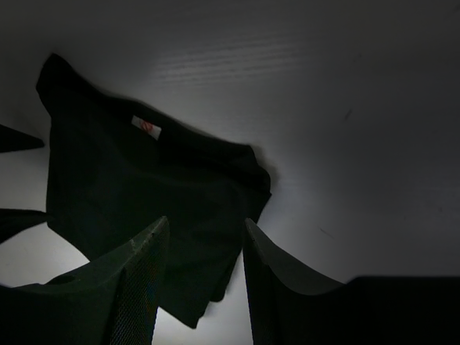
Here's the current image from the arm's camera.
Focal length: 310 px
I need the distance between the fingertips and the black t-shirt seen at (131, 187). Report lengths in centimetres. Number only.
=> 15.0
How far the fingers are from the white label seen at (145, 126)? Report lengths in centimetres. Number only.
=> 15.6
